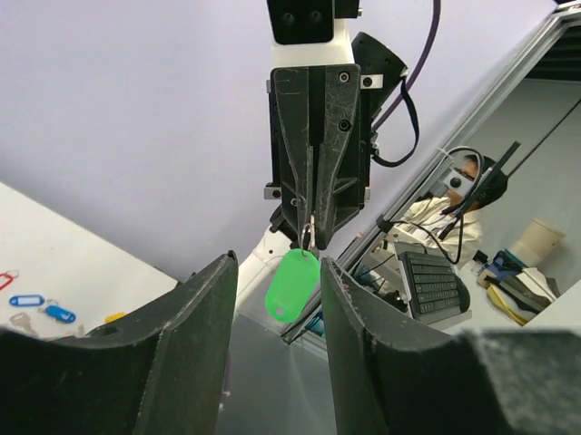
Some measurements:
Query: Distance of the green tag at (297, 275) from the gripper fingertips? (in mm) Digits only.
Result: 39
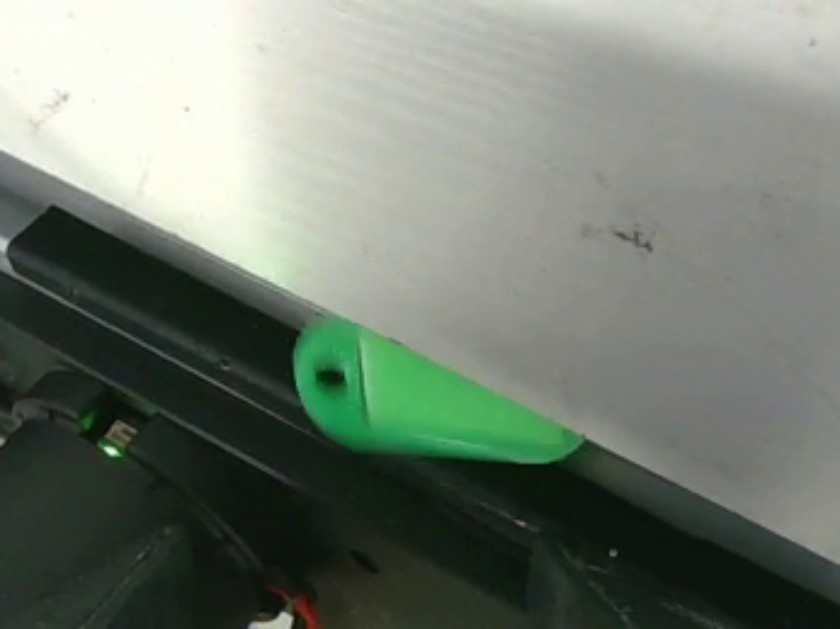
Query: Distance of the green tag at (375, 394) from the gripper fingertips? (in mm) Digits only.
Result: 25
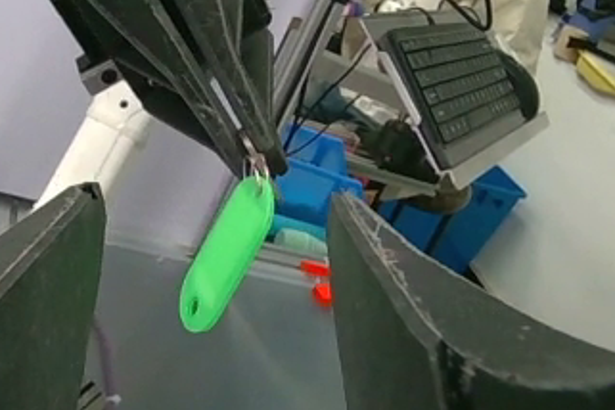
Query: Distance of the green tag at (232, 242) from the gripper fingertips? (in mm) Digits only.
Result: 66
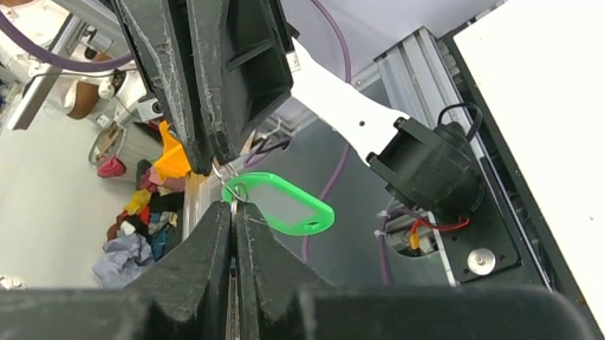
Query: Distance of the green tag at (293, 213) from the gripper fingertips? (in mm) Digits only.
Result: 28
